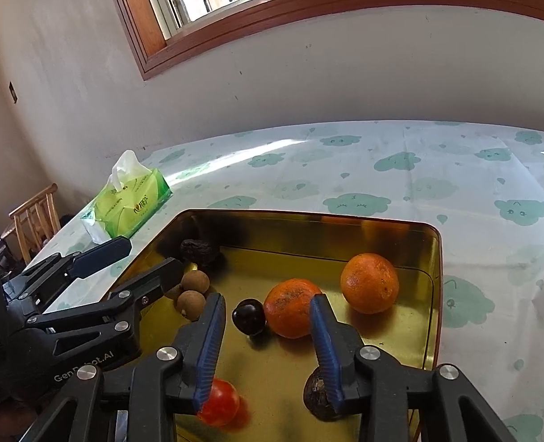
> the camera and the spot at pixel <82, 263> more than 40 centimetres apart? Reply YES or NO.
NO
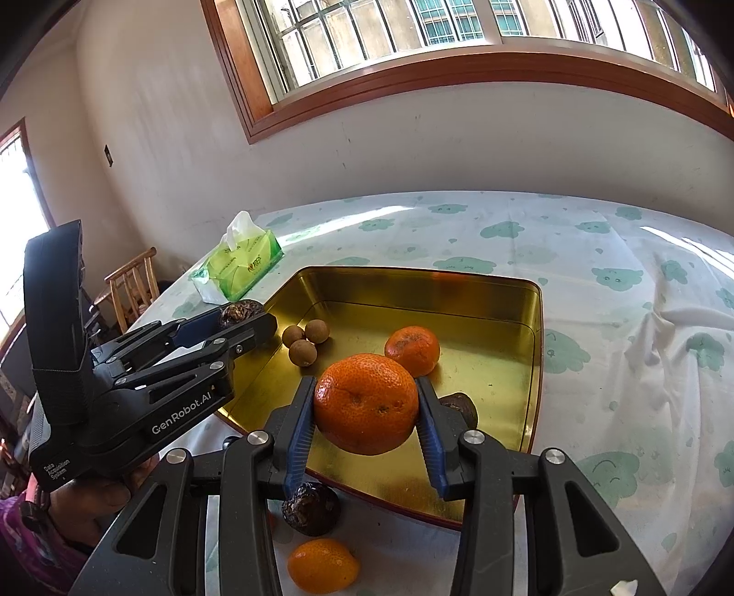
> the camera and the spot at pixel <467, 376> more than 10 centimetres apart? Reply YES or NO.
YES
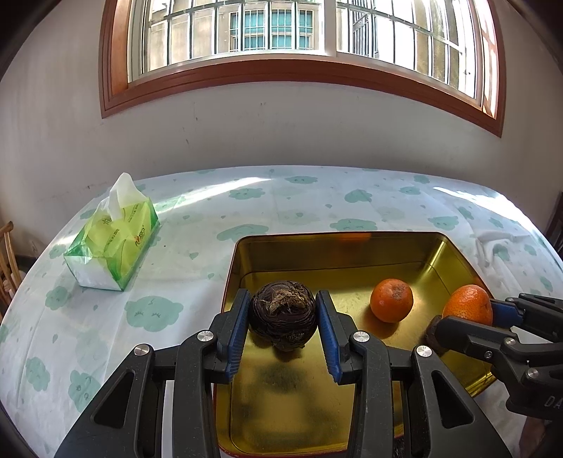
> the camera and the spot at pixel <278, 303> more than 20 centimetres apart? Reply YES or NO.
NO
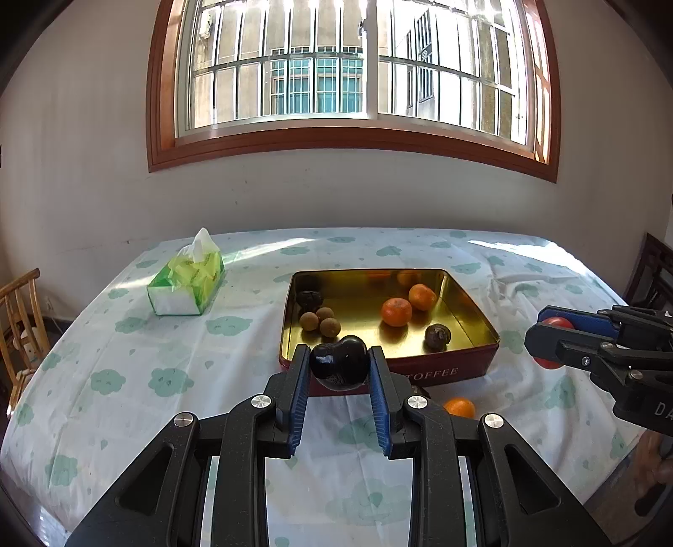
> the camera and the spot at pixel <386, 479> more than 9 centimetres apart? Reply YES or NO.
YES
